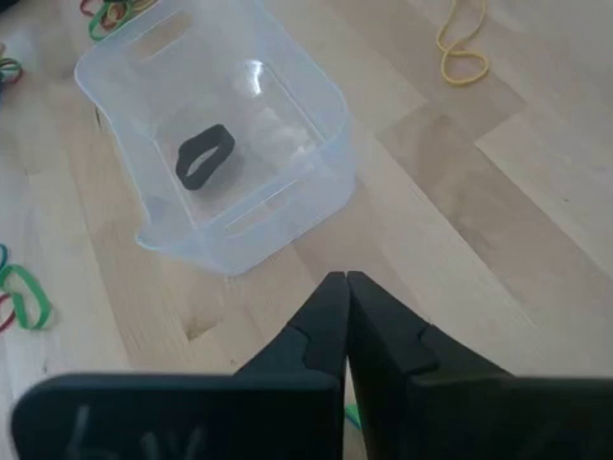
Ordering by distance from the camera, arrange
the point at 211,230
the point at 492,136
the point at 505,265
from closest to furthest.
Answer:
the point at 211,230, the point at 505,265, the point at 492,136

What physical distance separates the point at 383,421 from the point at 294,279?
8.10 inches

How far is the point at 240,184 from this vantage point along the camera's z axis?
0.316 meters

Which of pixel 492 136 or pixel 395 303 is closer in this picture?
pixel 395 303

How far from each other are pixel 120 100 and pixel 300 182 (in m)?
0.199

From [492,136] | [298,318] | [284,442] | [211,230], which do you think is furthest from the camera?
[492,136]

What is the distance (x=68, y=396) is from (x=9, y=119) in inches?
20.57

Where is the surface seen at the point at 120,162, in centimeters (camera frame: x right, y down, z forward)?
(-16.5, -6.0, 36.7)

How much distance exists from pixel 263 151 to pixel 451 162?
13.8 cm

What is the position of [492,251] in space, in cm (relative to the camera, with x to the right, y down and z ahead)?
(11.1, 1.3, 25.0)

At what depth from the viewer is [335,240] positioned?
0.281 metres

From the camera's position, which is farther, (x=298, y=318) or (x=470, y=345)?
(x=470, y=345)

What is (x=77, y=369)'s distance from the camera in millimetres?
296

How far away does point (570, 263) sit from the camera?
235mm

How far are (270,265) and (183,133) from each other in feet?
0.499

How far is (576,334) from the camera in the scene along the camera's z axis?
8.68 inches

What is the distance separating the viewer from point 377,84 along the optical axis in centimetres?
32.3

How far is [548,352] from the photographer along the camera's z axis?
8.70 inches

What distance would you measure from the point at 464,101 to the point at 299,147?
12.3 cm

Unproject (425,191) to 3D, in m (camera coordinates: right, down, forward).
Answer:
(0.079, -0.026, 0.277)

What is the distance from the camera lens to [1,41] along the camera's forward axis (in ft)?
1.672

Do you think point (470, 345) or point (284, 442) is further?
point (470, 345)

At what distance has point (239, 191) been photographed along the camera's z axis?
1.030ft
